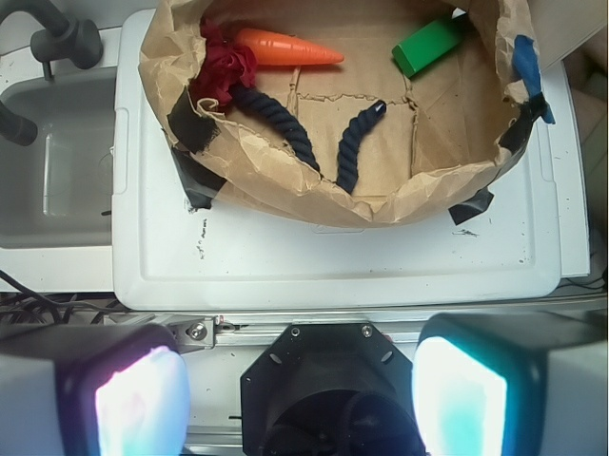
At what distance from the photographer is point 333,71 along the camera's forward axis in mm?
282

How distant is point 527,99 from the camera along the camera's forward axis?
16.2 cm

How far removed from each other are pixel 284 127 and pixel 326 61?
0.240 ft

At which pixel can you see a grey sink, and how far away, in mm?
(48, 171), 306 mm

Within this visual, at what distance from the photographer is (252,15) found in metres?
0.277

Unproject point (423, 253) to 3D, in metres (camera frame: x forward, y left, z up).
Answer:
(0.273, -0.118, -0.018)

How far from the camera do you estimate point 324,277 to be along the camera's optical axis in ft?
0.899

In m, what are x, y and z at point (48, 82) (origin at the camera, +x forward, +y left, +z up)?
(0.304, 0.253, 0.158)

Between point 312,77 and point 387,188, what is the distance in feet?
0.399

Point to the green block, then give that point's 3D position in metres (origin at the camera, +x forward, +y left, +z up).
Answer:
(427, 45), at (0.266, -0.122, 0.166)

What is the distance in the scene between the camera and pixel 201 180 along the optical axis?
23.1 cm

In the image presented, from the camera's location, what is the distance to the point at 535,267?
0.270 meters

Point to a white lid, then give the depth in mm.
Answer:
(333, 266), 275 mm

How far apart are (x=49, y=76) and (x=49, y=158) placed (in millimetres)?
86

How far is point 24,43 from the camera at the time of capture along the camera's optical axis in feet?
0.999

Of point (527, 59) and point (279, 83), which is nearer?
point (527, 59)

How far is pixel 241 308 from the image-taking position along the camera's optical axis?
274 millimetres

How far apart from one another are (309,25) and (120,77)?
18.8 cm

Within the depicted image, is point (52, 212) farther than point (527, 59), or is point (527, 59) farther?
point (52, 212)
